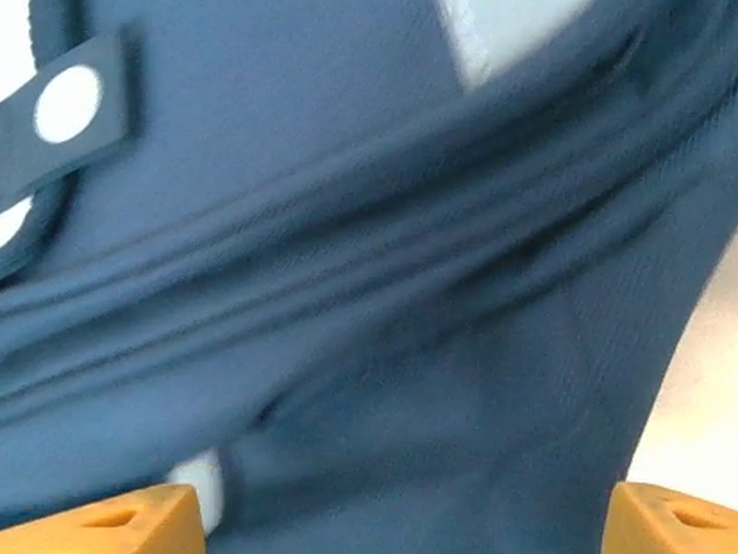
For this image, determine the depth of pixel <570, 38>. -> It's 3.6 inches away.
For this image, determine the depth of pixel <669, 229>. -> It's 4.2 inches away.
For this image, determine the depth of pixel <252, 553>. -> It's 4.7 inches away.
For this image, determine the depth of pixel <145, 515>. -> It's 3.3 inches away.
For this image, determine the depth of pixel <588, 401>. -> It's 4.4 inches away.
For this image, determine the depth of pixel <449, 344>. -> It's 4.3 inches away.
